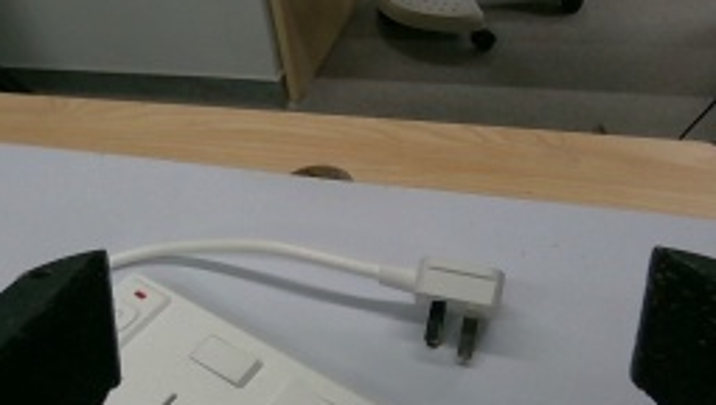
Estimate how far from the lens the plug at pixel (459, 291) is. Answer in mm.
Around 251mm
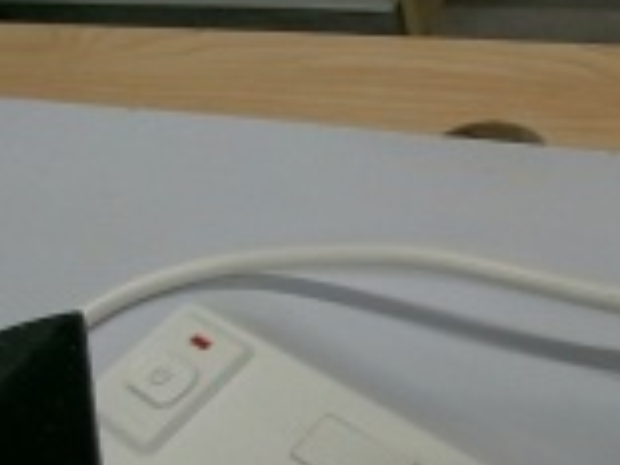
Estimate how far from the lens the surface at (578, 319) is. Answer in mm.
Around 236mm
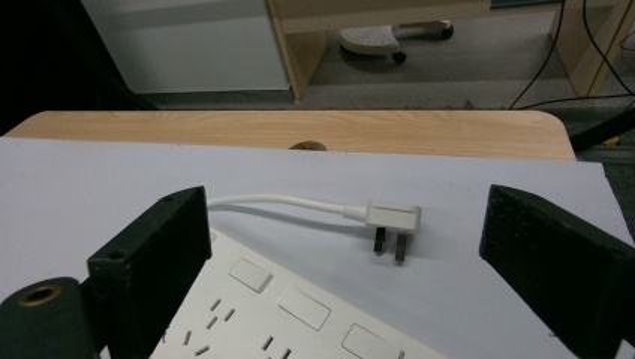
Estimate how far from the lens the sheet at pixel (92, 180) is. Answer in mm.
Around 364mm
